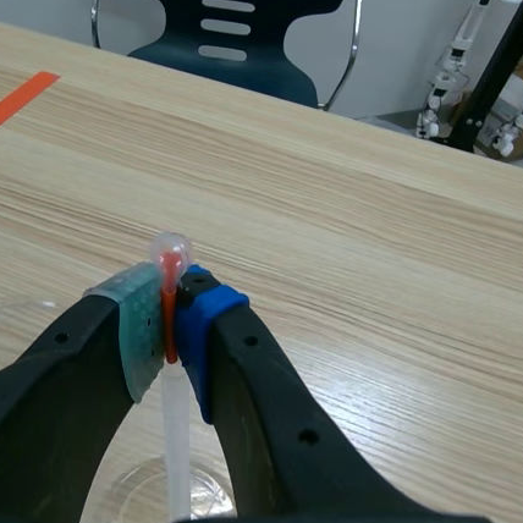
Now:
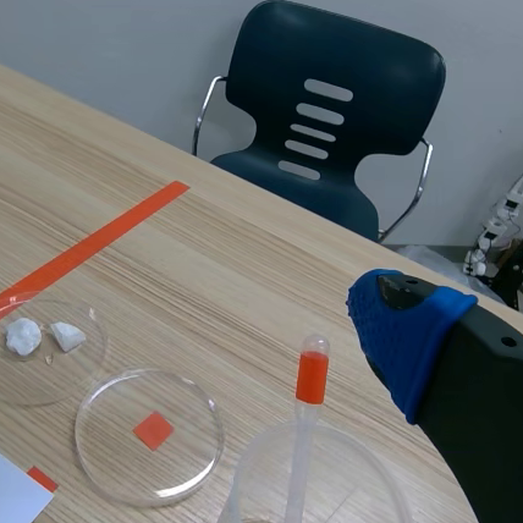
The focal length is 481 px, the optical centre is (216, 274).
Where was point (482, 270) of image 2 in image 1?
[435, 131]
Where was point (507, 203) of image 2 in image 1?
[453, 52]
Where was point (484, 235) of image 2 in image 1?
[433, 93]
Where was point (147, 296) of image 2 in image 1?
[7, 214]
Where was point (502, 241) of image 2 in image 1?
[452, 96]
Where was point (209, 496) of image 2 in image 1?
hidden
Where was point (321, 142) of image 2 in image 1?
[240, 14]
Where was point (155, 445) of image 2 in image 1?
hidden
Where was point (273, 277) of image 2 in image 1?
[169, 163]
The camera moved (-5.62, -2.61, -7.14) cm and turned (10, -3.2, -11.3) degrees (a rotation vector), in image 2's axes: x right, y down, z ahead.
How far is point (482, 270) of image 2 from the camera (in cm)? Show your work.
Same point in image 1: (435, 131)
Lens distortion: small
With the camera's turn undone = (435, 131) rotated by (-10, 3.2, 11.3) degrees = (477, 263)
Parallax in y = 263 - 270 = -7 px, too small to triangulate
Depth by eye ~ 167.6 cm
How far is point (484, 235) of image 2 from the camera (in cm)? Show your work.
Same point in image 1: (433, 93)
Lens distortion: small
With the camera's turn undone = (433, 93) rotated by (-10, 3.2, 11.3) degrees = (479, 227)
Parallax in y = 227 - 235 = -8 px, too small to triangulate
Depth by eye ~ 164.5 cm
